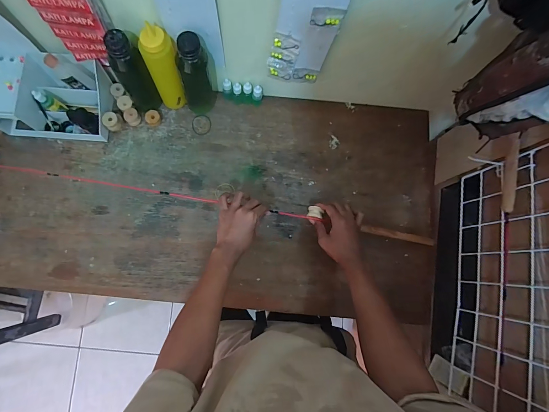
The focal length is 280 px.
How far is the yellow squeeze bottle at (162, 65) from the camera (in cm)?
58.6
